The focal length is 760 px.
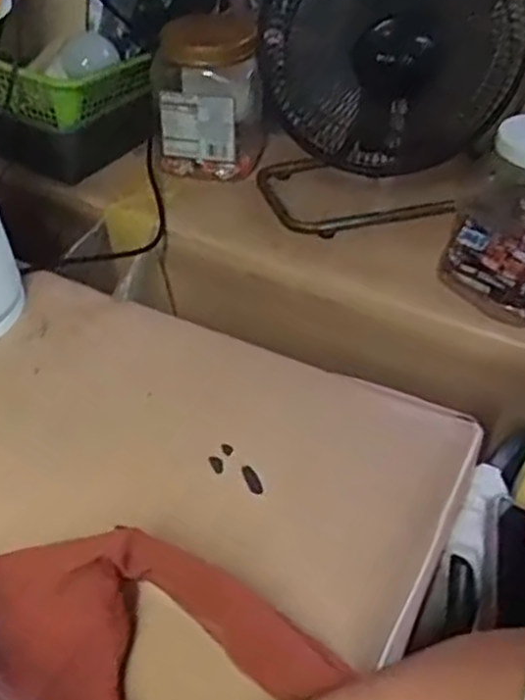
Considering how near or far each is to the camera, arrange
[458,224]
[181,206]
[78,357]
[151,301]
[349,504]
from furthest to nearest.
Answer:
[151,301]
[181,206]
[458,224]
[78,357]
[349,504]

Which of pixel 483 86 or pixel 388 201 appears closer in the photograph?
pixel 483 86

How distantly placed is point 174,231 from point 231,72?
0.212m

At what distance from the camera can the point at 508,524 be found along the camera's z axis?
0.628 metres

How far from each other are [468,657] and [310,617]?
0.177 m

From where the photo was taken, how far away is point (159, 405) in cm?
62.9

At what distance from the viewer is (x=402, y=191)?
914 millimetres

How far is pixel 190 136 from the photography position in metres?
0.919

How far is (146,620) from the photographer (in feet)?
1.585

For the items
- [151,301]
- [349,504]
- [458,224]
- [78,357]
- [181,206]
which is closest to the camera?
[349,504]

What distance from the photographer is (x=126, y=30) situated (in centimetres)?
93.5

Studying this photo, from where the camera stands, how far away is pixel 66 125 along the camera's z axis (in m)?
0.908

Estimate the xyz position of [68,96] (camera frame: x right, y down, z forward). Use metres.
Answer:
(-0.231, -0.301, 0.880)

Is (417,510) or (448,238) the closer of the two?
(417,510)

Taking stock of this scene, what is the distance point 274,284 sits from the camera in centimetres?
86.6

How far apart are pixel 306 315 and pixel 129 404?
31.3 centimetres

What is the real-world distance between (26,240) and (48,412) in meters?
0.443

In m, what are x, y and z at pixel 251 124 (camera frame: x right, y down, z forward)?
(-0.014, -0.288, 0.959)

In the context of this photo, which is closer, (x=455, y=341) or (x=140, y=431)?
(x=140, y=431)

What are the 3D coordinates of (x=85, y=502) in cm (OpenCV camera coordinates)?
(-13.3, 11.4, 57.4)

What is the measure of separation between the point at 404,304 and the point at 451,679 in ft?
1.611

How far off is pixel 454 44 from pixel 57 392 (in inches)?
21.20

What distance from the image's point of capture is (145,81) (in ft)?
3.048
